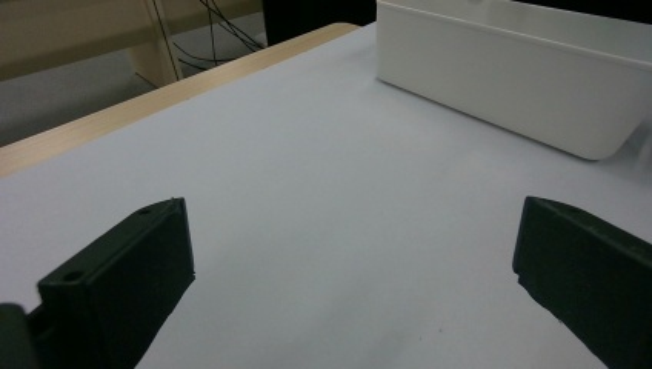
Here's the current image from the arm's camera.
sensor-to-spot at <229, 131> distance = 14in.
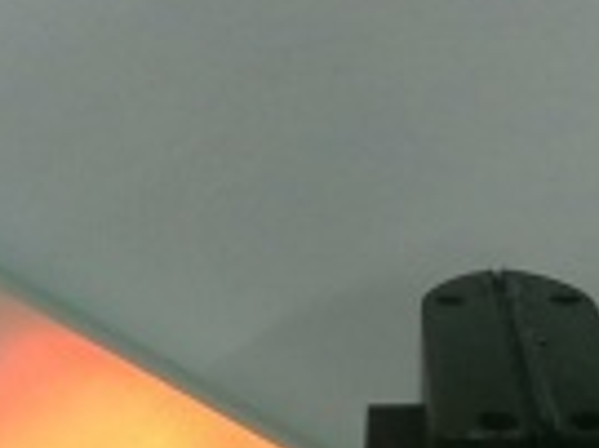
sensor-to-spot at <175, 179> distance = 5in.
